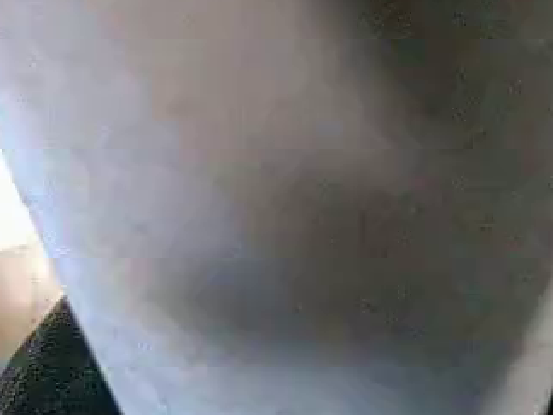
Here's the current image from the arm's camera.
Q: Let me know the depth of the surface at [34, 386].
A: approximately 73 millimeters
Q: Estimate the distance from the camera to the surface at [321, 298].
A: approximately 52 millimeters
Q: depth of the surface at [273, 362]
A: approximately 56 millimeters
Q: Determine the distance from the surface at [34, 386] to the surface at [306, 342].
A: approximately 35 millimeters
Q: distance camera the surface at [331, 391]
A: approximately 58 millimeters
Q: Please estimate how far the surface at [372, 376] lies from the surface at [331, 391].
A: approximately 4 millimeters
